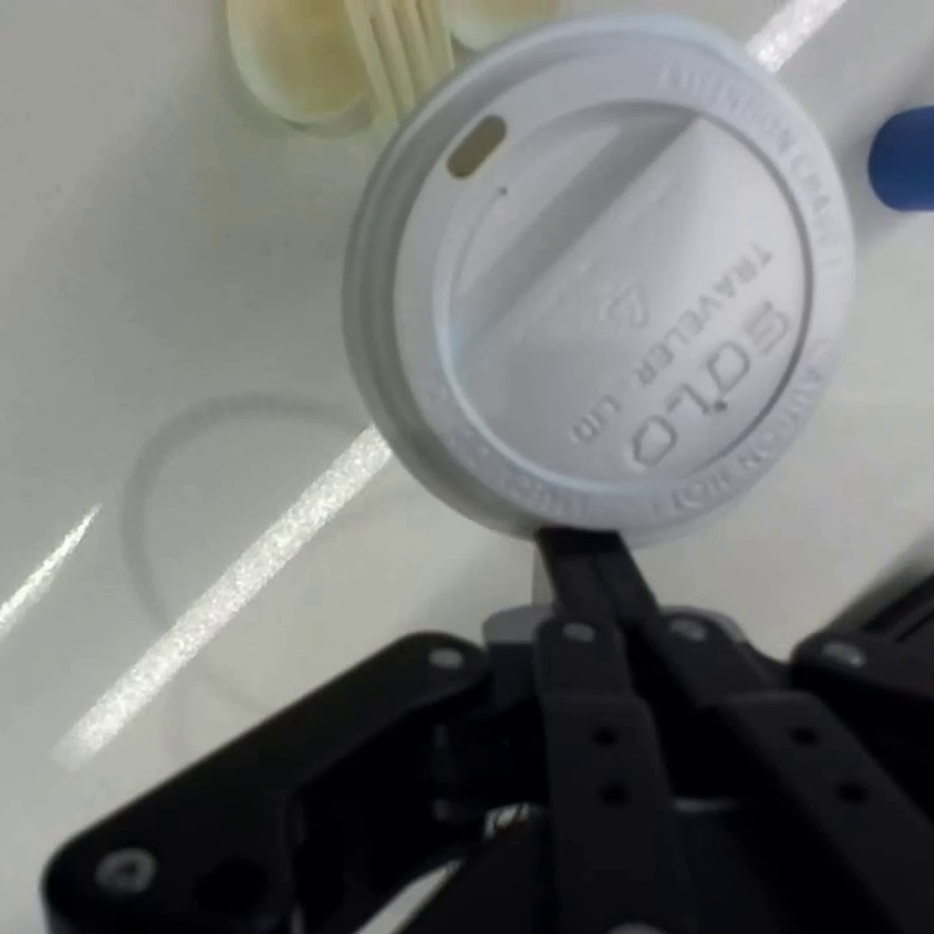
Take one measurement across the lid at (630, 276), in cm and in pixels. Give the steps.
True size ≈ 8.2 cm
Opposite edges: (344, 276), (854, 276)
Size in pixels = 854 - 344 = 510 px
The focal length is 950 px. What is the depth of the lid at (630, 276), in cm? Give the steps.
Depth = focal length · true size / size in pixels = 950 · 8.2 / 510 = 15.3 cm
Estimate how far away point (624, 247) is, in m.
0.147
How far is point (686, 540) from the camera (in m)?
0.309
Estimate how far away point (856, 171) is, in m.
0.284
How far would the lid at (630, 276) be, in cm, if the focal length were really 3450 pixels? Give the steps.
Depth = focal length · true size / size in pixels = 3450 · 8.2 / 510 = 55.5 cm
